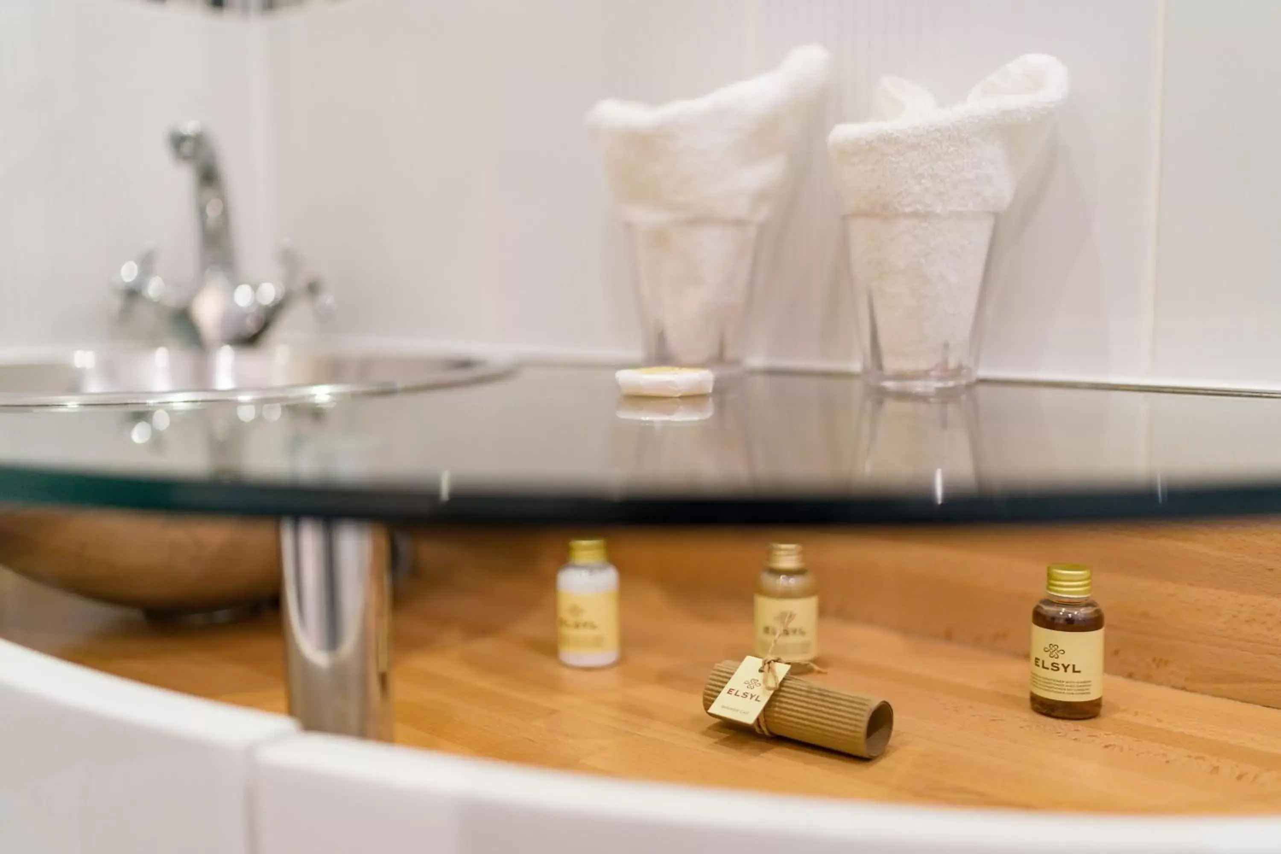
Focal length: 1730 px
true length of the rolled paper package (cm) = 8.9
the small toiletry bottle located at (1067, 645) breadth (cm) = 3.3
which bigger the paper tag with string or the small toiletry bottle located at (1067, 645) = small toiletry bottle
